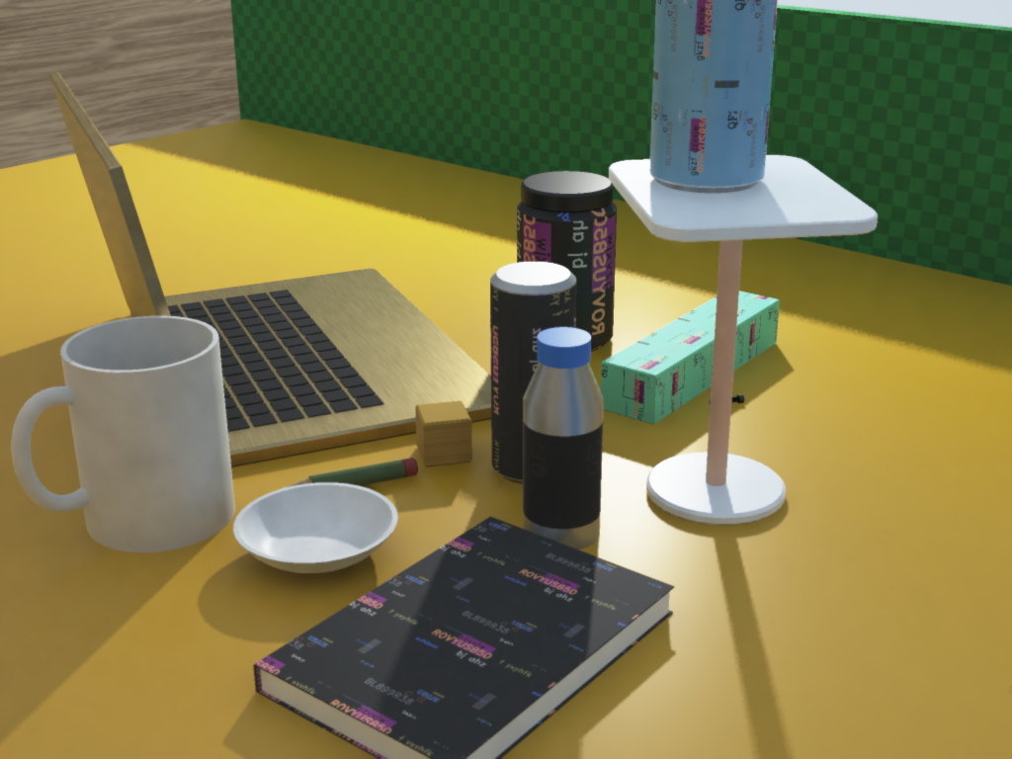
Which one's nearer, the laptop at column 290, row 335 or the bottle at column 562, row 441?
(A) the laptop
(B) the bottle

B

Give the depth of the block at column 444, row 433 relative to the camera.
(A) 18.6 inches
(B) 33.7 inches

B

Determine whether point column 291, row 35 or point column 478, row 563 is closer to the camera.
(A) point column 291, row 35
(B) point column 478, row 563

B

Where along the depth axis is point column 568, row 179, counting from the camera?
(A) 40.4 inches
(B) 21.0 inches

A

